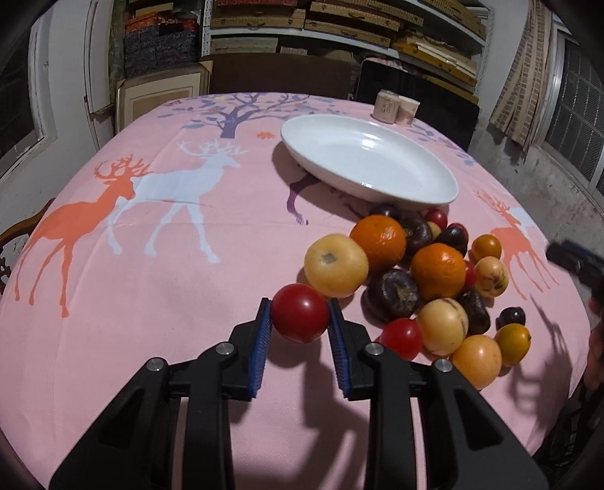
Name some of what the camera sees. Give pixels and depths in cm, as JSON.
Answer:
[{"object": "red tomato", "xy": [300, 314], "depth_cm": 10.5}]

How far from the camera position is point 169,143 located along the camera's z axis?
0.947 feet

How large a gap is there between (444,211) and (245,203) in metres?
0.25

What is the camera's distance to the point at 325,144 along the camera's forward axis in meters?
0.32

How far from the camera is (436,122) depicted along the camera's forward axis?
121.0 cm

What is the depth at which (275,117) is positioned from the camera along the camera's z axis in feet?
1.37

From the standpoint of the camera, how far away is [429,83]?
101.2 cm

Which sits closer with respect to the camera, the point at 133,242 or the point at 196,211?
the point at 133,242

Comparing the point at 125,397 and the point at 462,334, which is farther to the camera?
the point at 462,334

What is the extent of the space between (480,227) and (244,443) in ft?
1.19

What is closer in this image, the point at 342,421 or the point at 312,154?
the point at 342,421

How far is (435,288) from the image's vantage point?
14.3 cm

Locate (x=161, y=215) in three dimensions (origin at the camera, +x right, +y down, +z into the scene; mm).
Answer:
(-126, -31, 187)

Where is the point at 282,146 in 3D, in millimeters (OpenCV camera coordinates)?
(-24, -150, 316)

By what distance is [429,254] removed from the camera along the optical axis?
0.482 ft

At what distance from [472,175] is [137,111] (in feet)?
5.34

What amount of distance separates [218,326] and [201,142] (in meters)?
0.28

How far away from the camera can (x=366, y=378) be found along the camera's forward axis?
0.06 m
